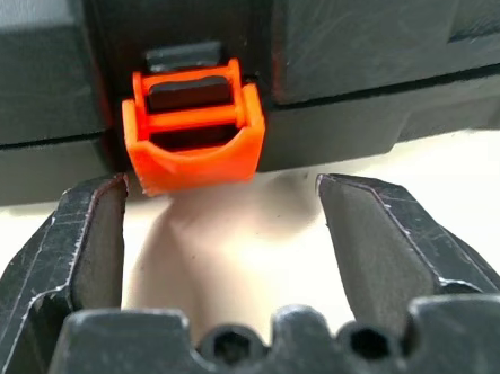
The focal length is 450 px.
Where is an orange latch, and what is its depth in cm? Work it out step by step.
Pixel: (187, 142)
Edge pixels: (124, 136), (261, 117)
Apparent span = sqrt((261 - 124)^2 + (136 - 117)^2) = 138 px
Physical span ≈ 2.8 cm
Depth = focal length * physical span / apparent span = 450 * 2.8 / 138 = 9.1 cm
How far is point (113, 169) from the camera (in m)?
0.108
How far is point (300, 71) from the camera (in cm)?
8.7
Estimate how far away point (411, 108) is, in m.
0.102
